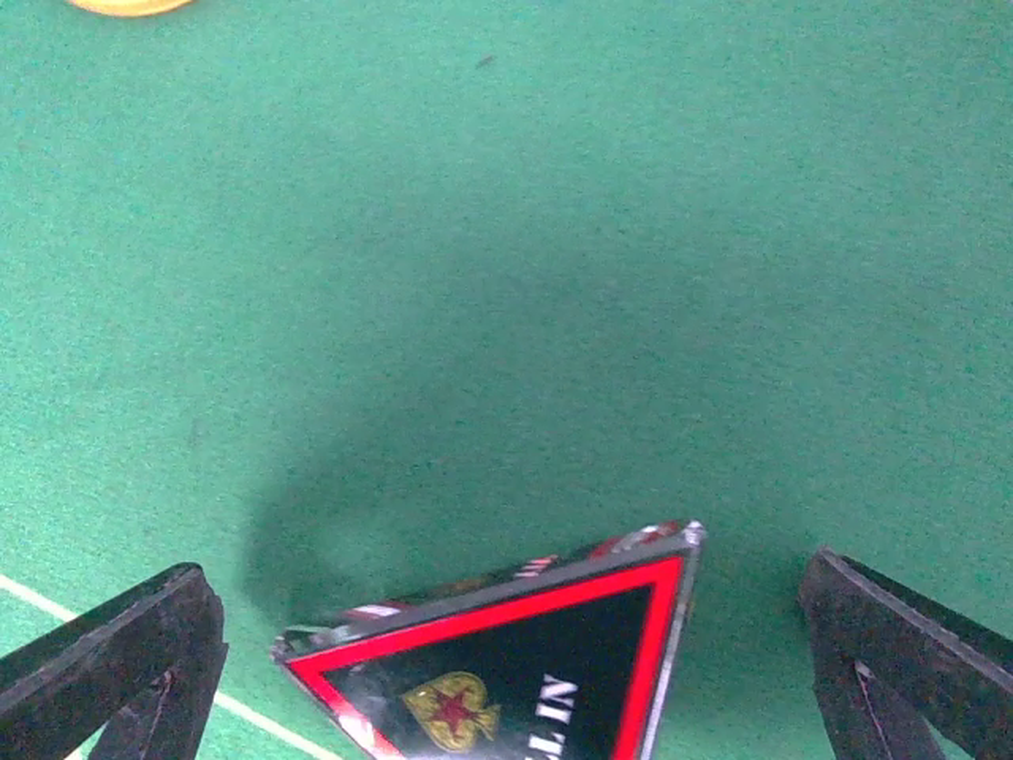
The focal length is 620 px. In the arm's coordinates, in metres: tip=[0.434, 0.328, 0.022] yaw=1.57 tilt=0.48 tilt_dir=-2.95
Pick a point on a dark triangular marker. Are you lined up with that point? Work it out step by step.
Dark triangular marker: at (523, 673)
Spot straight below the gripper: (512, 595)
Error right in the picture ~ 0.002 m
Error up in the picture ~ -0.010 m
Picture right, in the arm's axes = (cos(yaw), sin(yaw)) = (cos(1.57), sin(1.57)) = (0.001, 1.000)
Picture up, in the arm's axes = (-sin(yaw), cos(yaw)) = (-1.000, 0.001)
Move = error right * picture right + error up * picture up = 0.002 * (0.001, 1.000) + (-0.010) * (-1.000, 0.001) = (0.010, 0.002) m
Goal = tip + move = (0.434, 0.328) + (0.010, 0.002) = (0.444, 0.330) m
Length of the move = sqrt(0.010**2 + 0.002**2) = 0.010 m
Lined up (within 0.02 m)? 0.010 < 0.02, so yes
